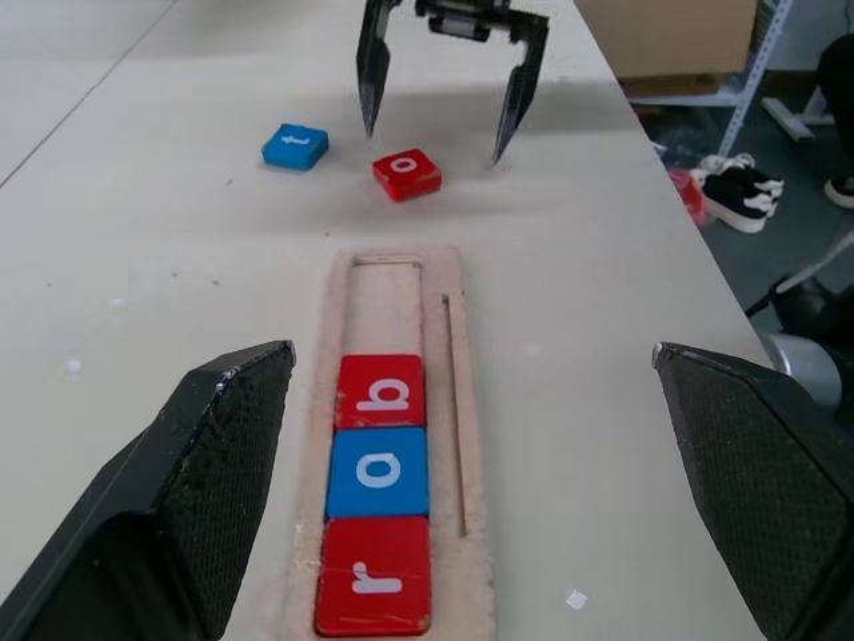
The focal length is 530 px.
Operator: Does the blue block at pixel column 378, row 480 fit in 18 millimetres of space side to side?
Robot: no
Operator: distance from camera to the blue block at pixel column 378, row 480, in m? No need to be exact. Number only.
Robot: 0.17
